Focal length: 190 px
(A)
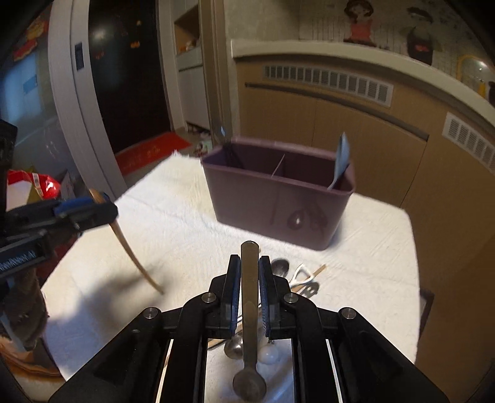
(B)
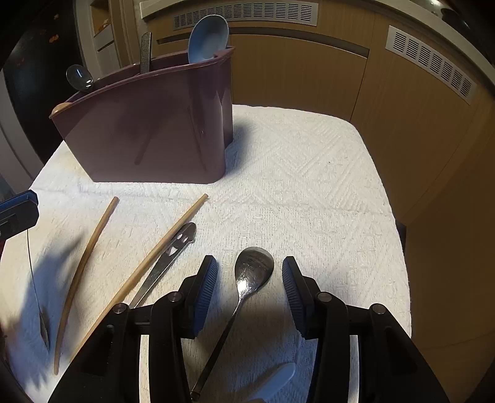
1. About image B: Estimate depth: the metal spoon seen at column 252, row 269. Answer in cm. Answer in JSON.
{"value_cm": 12.0}
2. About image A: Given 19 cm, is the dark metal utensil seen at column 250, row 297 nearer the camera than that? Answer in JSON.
{"value": true}
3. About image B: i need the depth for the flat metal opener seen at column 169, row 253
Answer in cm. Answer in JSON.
{"value_cm": 12.8}
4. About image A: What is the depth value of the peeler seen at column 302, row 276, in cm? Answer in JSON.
{"value_cm": 22.4}
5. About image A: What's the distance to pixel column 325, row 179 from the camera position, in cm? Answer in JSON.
{"value_cm": 25.1}
